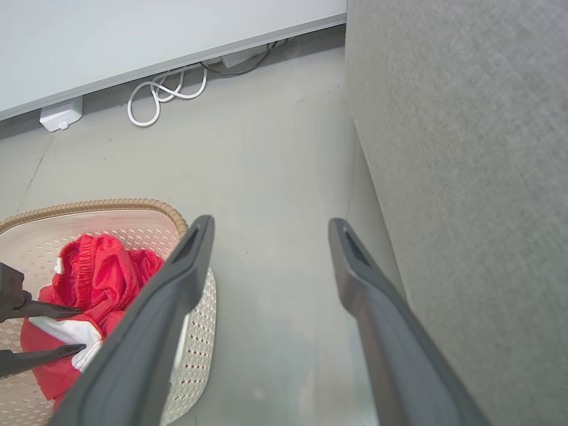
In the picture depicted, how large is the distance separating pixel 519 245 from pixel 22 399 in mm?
499

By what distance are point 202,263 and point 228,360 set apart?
326 millimetres

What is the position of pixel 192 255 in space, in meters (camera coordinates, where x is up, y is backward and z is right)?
(-0.013, -0.085, -0.027)

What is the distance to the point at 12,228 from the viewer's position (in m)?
0.329

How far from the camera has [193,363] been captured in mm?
279

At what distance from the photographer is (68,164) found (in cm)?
60.3

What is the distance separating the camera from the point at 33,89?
1.949 ft

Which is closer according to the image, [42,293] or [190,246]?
[190,246]

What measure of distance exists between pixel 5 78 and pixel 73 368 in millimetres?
643

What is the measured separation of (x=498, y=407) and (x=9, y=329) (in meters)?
0.484

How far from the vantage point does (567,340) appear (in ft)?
0.300

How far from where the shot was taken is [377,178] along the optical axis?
29.3 centimetres

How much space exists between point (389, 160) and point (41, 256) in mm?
446

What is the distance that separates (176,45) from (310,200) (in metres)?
0.428

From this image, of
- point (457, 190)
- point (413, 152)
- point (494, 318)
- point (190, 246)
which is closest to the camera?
point (190, 246)

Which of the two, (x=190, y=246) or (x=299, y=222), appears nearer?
(x=190, y=246)

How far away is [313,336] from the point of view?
14.23 inches

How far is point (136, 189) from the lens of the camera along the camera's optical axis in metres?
0.535

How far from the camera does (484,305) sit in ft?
0.434

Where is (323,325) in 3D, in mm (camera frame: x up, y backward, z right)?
(-141, -366, 49)

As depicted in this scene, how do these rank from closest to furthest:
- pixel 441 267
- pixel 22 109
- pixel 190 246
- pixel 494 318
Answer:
pixel 190 246
pixel 494 318
pixel 441 267
pixel 22 109

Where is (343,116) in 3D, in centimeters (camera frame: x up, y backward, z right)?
(17.9, -53.9, 10.9)

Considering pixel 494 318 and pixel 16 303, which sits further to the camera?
pixel 16 303
